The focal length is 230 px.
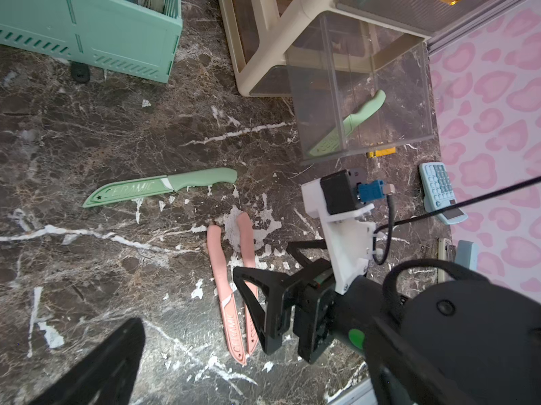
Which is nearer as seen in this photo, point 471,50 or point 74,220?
point 74,220

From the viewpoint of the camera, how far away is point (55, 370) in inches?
7.48

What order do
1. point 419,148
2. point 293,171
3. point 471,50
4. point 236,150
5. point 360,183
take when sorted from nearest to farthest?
point 360,183 → point 236,150 → point 293,171 → point 419,148 → point 471,50

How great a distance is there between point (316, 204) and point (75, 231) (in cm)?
22.9

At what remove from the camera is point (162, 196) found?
25.4cm

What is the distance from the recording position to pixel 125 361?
7.7 centimetres

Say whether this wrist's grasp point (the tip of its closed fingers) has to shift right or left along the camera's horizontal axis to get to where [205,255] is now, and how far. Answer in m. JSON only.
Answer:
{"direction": "left", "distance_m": 0.073}

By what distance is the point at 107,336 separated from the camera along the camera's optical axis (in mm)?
213

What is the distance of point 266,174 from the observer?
13.20 inches

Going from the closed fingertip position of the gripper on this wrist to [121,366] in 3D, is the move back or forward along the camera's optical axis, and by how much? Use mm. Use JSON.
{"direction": "back", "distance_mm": 20}

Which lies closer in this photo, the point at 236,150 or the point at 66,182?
the point at 66,182

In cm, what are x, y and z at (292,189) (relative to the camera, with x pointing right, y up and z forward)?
(3.3, 2.0, 36.0)

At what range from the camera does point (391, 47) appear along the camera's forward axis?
321 mm

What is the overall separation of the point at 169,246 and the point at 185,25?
0.880 ft

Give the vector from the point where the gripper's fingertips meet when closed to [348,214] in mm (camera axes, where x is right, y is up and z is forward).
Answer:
(65, 42, 80)

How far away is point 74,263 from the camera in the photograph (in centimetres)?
20.4

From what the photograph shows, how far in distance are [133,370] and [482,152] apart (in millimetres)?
892

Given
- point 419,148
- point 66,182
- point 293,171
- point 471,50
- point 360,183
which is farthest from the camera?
point 471,50

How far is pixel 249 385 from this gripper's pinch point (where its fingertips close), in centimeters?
26.1

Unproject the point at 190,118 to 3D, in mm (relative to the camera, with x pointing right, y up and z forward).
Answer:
(-103, 100, 281)

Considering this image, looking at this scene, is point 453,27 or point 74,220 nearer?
point 74,220

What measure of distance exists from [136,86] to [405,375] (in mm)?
316

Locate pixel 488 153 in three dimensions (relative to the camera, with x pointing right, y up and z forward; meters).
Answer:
(0.592, 0.125, 0.668)

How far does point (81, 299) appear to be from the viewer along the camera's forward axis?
20.4 cm

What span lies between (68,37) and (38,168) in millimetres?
116

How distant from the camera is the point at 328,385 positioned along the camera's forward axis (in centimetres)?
36.5

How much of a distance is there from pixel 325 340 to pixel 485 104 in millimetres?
803
